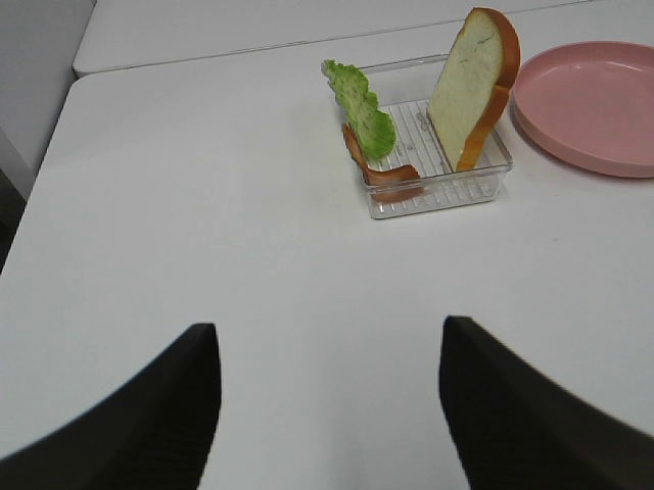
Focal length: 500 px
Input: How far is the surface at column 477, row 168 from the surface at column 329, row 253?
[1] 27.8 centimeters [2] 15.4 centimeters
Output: 2
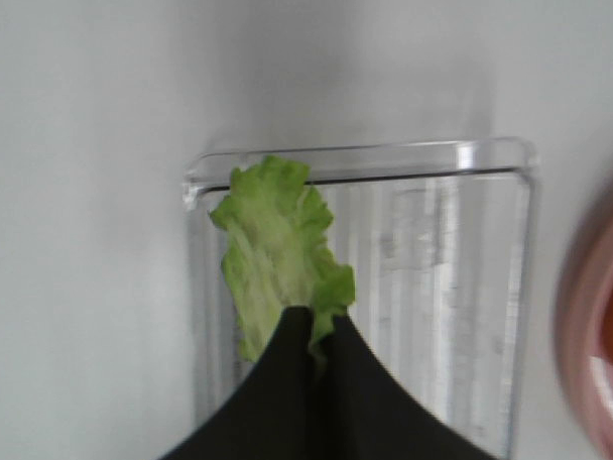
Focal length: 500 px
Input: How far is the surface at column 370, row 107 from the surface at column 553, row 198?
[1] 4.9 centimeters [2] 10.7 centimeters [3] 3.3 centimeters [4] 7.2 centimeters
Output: 2
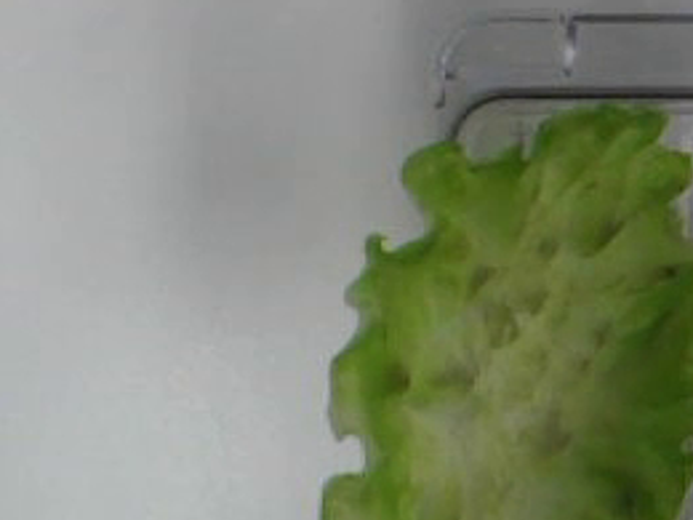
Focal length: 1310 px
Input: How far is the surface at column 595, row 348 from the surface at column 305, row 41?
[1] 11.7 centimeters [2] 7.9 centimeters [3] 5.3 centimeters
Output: 2
